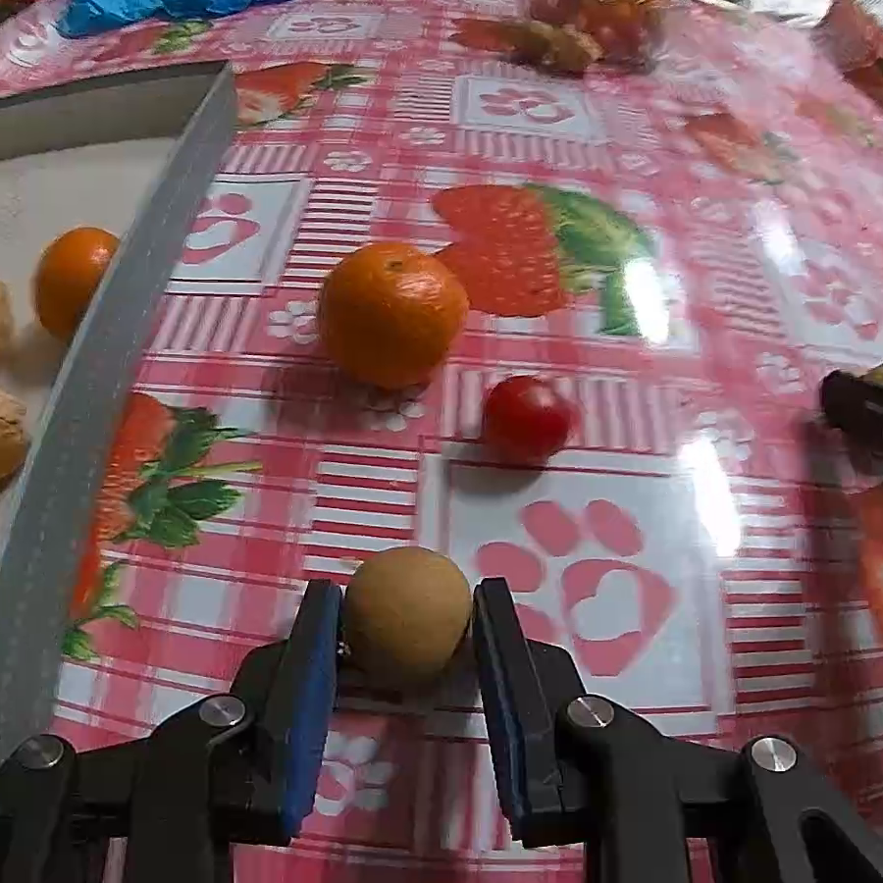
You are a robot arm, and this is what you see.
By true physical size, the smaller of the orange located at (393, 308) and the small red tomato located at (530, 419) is the small red tomato.
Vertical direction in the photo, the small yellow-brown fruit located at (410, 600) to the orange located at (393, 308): up.
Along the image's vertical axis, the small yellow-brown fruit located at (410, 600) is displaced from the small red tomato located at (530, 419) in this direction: down.
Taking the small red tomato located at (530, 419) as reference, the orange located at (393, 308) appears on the left side in the photo.
